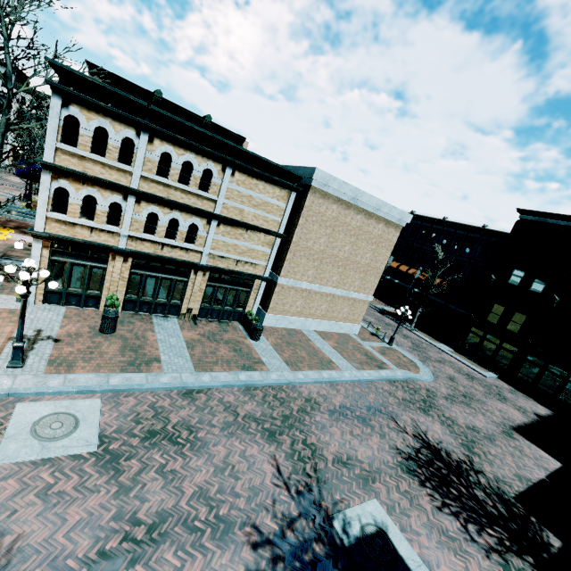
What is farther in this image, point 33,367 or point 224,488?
point 33,367

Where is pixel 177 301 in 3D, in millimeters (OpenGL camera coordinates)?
(-6066, -881, -16109)

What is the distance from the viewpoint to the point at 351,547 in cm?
757

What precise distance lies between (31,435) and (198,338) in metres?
7.73

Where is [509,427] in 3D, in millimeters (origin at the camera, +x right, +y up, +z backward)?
(13766, -8730, -17516)

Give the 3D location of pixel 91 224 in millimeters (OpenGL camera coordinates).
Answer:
(-8576, 2701, -12617)

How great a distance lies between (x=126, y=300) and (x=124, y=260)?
2.18 m

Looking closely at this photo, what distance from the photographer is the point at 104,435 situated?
8211 millimetres

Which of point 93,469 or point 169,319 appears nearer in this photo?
point 93,469

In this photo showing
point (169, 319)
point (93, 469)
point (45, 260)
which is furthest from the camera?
point (169, 319)

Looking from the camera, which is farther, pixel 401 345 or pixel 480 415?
pixel 401 345

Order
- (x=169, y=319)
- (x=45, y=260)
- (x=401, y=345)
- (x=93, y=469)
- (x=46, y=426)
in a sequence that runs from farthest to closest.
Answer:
1. (x=401, y=345)
2. (x=169, y=319)
3. (x=45, y=260)
4. (x=46, y=426)
5. (x=93, y=469)

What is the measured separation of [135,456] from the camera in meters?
7.94

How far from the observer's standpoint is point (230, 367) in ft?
43.9

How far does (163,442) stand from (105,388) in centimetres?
290

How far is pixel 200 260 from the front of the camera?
1559 cm

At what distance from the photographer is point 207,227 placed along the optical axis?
1513 cm

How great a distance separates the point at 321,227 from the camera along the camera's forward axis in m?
18.6

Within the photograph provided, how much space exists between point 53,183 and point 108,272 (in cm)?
422

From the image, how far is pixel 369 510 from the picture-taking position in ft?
28.9

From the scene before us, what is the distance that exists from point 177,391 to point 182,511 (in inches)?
175

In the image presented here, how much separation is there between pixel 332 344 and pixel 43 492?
16297mm

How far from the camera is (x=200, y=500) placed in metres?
7.43
